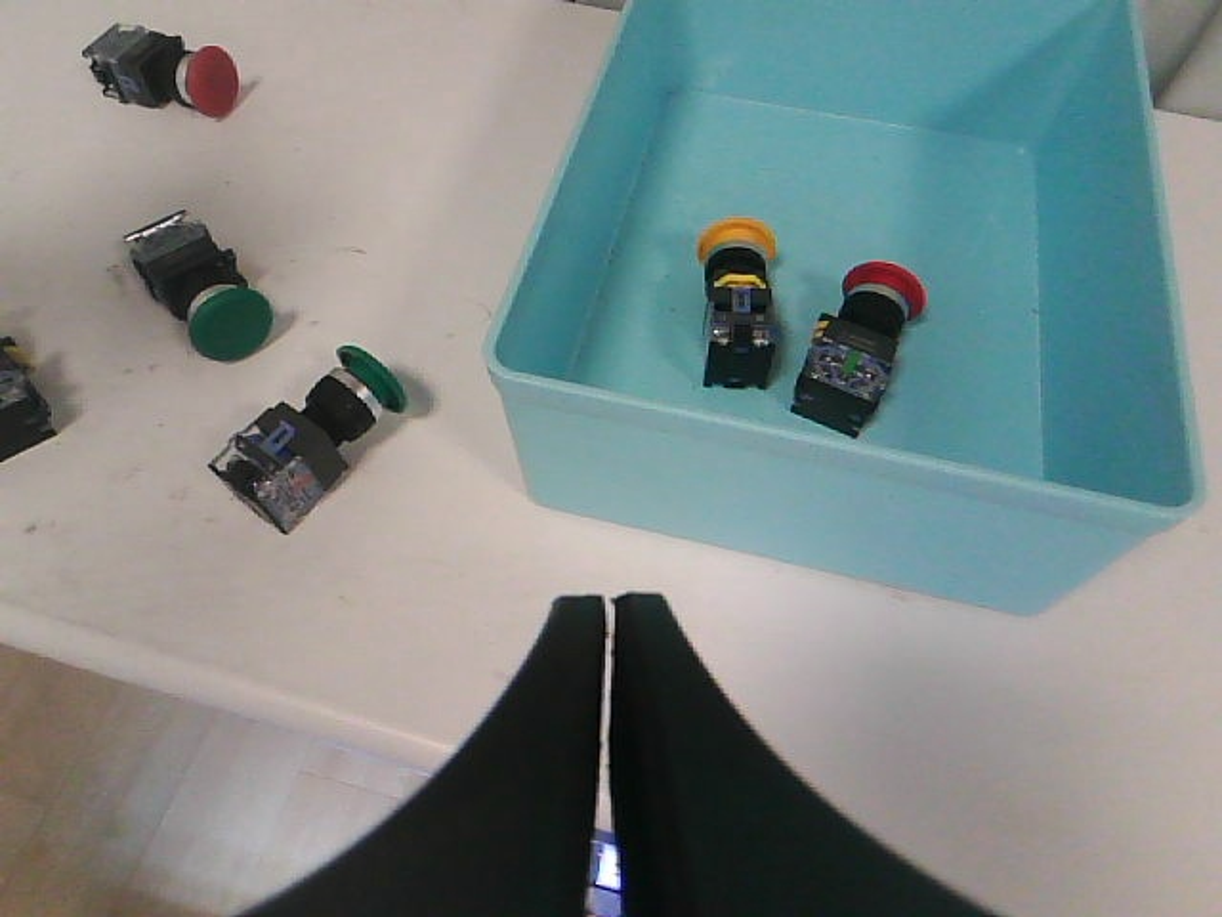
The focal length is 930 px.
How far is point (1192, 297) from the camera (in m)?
0.480
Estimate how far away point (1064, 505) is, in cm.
29.8
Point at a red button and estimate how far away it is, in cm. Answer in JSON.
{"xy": [860, 344], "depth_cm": 40.9}
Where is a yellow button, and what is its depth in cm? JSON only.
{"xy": [736, 308], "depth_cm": 41.5}
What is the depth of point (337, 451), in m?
0.388
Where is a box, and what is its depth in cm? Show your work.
Position in the image: (802, 518)
Endpoints: (503, 307), (1177, 307)
Size in the image = 1177 - 503 = 674 px
Actual size ≈ 24.2 cm
Depth = focal length · actual size / size in the image = 930 · 24.2 / 674 = 33.4 cm
